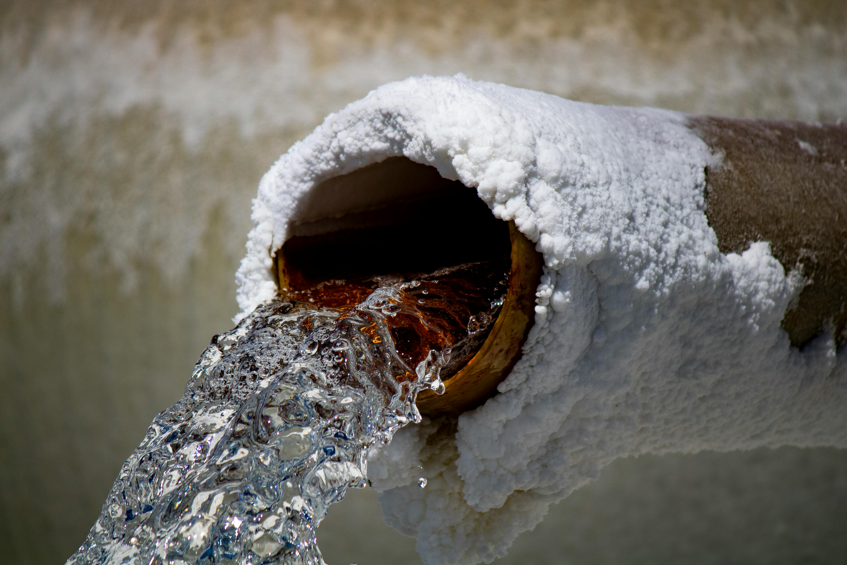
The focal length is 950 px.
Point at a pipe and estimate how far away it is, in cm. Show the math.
Pixel: (418, 254)
Endpoints: (322, 185), (525, 338)
Size in pixels = sqrt((525 - 322)^2 + (338 - 185)^2) = 254 px
Actual size: about 10.3 cm
Depth = focal length * actual size / size in pixels = 950 * 10.3 / 254 = 38.5 cm
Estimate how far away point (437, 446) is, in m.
0.355
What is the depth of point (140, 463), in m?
0.314
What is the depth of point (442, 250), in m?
0.410
